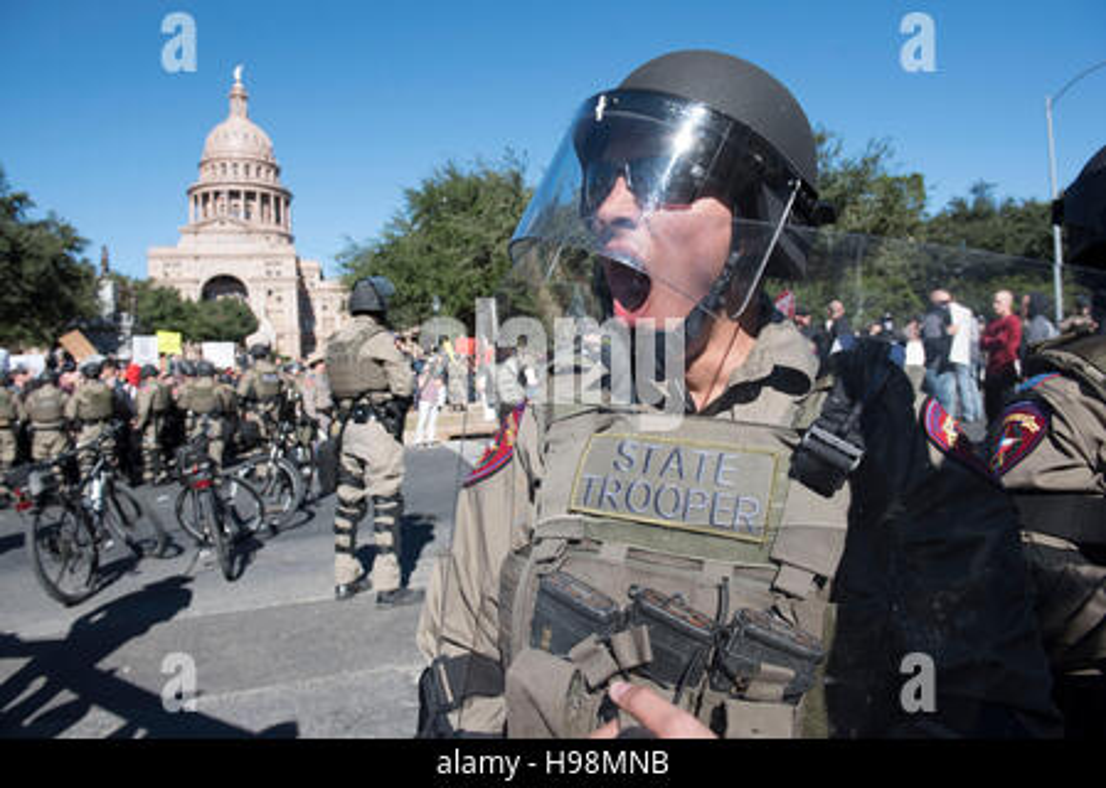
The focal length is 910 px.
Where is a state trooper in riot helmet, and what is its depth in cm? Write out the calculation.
Position in the image: (708, 461)
Edge pixels: (619, 87), (772, 732)
Size in the image = sqrt((772 - 619)^2 + (732 - 87)^2) = 663 px
Physical size: about 69.0 cm
Depth = focal length * physical size / size in the image = 910 * 69.0 / 663 = 94.7 cm
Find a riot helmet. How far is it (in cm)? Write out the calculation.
Position in the image: (676, 193)
Edge pixels: (523, 279), (804, 114)
Size in the image = sqrt((804 - 523)^2 + (279 - 114)^2) = 326 px
Physical size: about 36.2 cm
Depth = focal length * physical size / size in the image = 910 * 36.2 / 326 = 101.0 cm
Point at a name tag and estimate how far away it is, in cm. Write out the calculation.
Position in the image: (678, 483)
Edge pixels: (577, 471), (777, 493)
Size in the image = sqrt((777 - 577)^2 + (493 - 471)^2) = 201 px
Physical size: about 20.6 cm
Depth = focal length * physical size / size in the image = 910 * 20.6 / 201 = 93.3 cm
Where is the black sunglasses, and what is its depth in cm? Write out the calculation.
Position in the image: (644, 180)
Edge pixels: (585, 183), (708, 178)
Size in the image = sqrt((708 - 585)^2 + (183 - 178)^2) = 123 px
Physical size: about 13.5 cm
Depth = focal length * physical size / size in the image = 910 * 13.5 / 123 = 99.9 cm
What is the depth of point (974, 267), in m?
0.806
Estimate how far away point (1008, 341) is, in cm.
84.3
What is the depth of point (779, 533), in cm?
85.6
